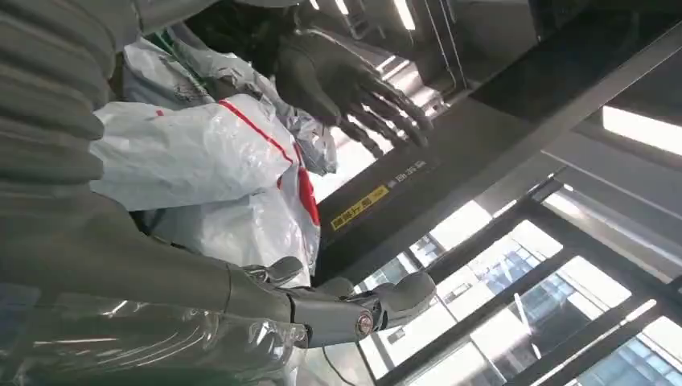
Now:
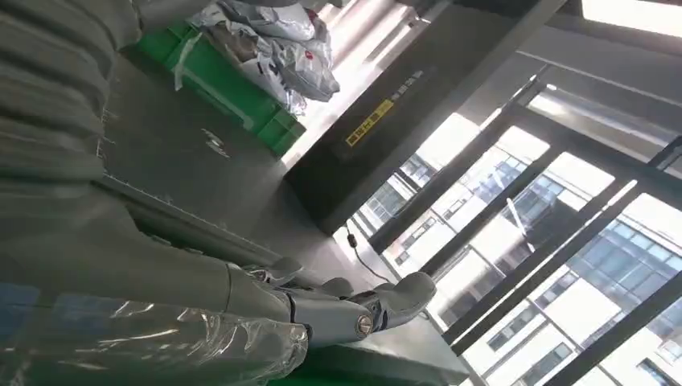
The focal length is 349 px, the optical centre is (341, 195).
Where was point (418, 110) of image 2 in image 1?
[415, 203]
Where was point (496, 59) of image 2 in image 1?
[507, 162]
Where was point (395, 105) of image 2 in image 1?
[390, 192]
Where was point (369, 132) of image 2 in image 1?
[358, 217]
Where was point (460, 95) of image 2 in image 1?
[463, 195]
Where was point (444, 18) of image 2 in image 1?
[459, 110]
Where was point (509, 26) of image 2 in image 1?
[524, 131]
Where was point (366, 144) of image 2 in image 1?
[352, 230]
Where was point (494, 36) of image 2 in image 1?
[507, 138]
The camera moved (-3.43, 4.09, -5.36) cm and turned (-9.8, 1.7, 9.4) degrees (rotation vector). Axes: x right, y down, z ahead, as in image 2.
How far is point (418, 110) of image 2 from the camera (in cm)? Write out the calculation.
Same point in image 1: (415, 203)
Lens distortion: small
Corrected for the turn = (415, 203) rotated by (9.8, -1.7, -9.4) degrees = (401, 132)
Parallax in y = 132 - 110 = 22 px
Pixels from centre = 132 - 195 = -63 px
Depth = (focal length * move down - pixels from centre * move ahead) / parallax = (349 * 4.09 - (-63) * (-5.36)) / 22 = (1427.41 - 337.68) / 22 = 1089.73 / 22 = 49.5 cm
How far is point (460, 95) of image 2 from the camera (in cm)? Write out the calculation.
Same point in image 1: (463, 195)
Lens distortion: small
Corrected for the turn = (463, 195) rotated by (9.8, -1.7, -9.4) degrees = (447, 116)
Parallax in y = 116 - 95 = 21 px
Pixels from centre = 116 - 195 = -79 px
Depth = (focal length * move down - pixels from centre * move ahead) / parallax = (349 * 4.09 - (-79) * (-5.36)) / 21 = (1427.41 - 423.44) / 21 = 1003.97 / 21 = 47.8 cm
